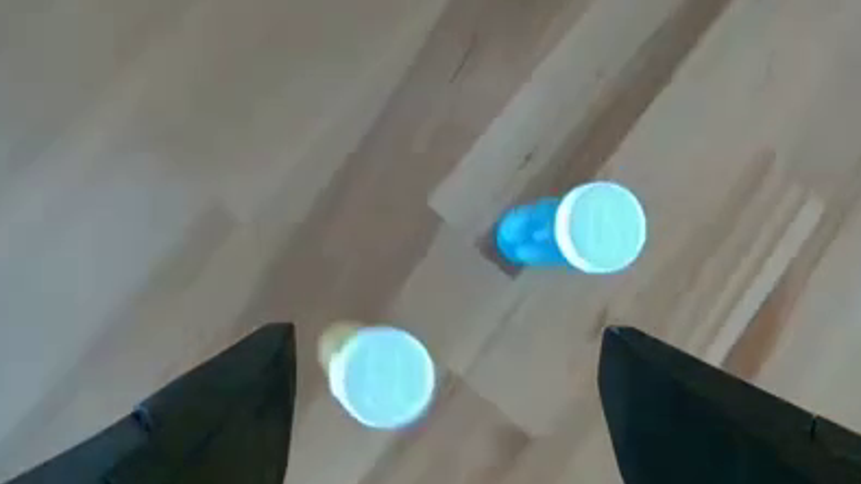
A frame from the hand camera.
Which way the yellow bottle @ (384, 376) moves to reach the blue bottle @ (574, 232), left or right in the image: right.
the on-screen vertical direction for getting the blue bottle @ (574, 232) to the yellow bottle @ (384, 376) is down
